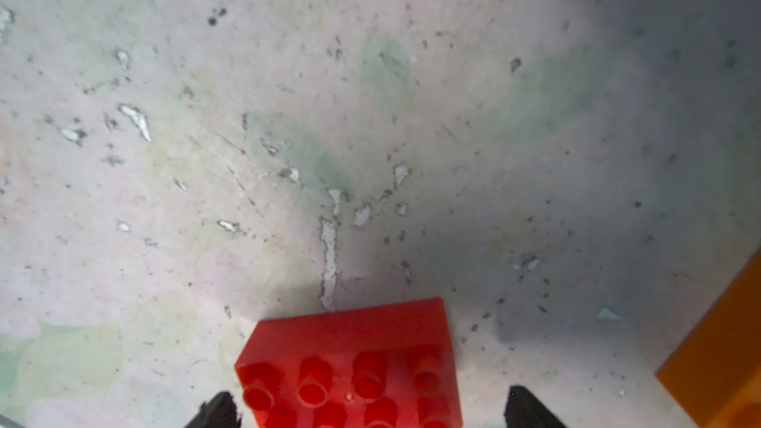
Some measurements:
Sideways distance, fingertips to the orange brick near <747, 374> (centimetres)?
Right by 10.1 cm
